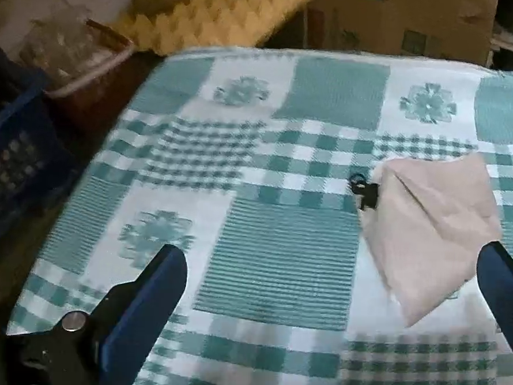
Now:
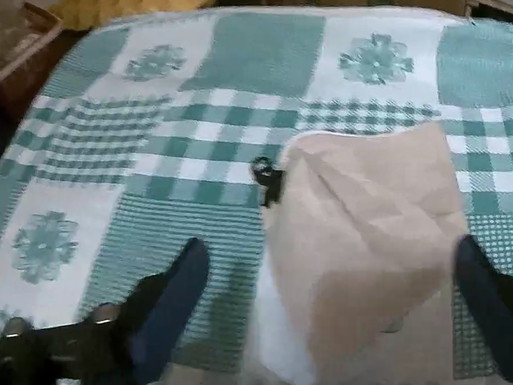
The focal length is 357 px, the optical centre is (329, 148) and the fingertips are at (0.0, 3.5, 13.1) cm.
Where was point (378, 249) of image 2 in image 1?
[449, 238]
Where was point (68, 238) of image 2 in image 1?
[184, 233]
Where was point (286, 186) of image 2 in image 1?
[381, 194]
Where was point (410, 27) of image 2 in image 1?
[454, 78]
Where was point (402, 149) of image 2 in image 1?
[457, 171]
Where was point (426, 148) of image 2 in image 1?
[473, 172]
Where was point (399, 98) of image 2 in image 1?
[448, 135]
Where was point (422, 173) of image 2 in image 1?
[472, 189]
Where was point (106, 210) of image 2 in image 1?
[220, 211]
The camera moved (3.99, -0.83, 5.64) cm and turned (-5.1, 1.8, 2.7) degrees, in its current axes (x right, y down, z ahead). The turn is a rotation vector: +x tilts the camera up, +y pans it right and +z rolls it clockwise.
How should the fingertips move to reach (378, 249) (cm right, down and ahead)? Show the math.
Same point in image 1: (449, 238)
Lens distortion: too large to triangulate
Depth by eye ≈ 12.2 cm
Right of the camera ≈ 1.7 cm
Down from the camera ≈ 3.6 cm
Offset = (right, down, depth) - fingertips = (1.7, 3.6, 12.2) - (0.0, 3.5, 13.1) = (1.7, 0.1, -0.9) cm
Between the fingers? yes
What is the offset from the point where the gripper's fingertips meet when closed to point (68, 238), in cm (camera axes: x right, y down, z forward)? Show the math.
Same point in image 1: (184, 233)
Lens distortion: too large to triangulate
Depth by eye ≈ 13.8 cm
Right of the camera ≈ -13.0 cm
Down from the camera ≈ 4.5 cm
Offset = (right, down, depth) - fingertips = (-13.0, 4.5, 13.8) - (0.0, 3.5, 13.1) = (-13.0, 1.0, 0.7) cm
Between the fingers? no
